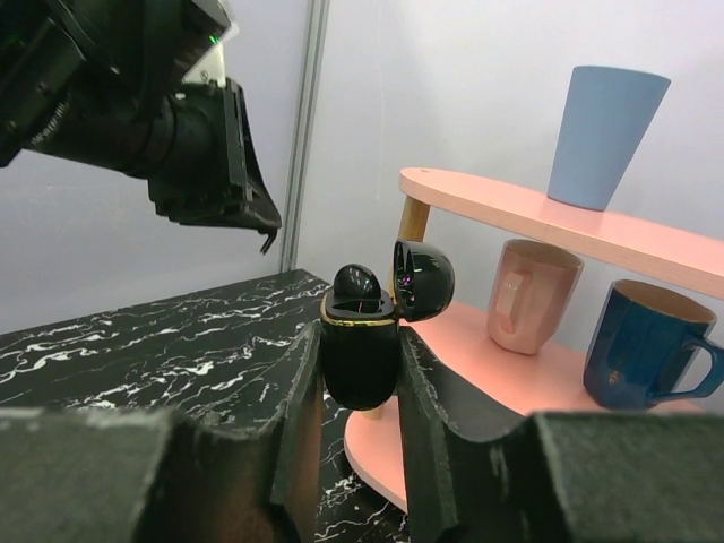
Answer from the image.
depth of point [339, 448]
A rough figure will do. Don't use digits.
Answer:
Fifty-eight centimetres
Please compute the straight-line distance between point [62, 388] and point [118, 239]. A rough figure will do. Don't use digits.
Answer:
Thirty centimetres
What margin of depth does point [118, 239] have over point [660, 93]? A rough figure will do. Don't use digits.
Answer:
Thirty-nine centimetres
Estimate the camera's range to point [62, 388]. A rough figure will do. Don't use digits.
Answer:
Fifty-nine centimetres
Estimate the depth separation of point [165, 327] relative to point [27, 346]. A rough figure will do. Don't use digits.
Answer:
Eleven centimetres
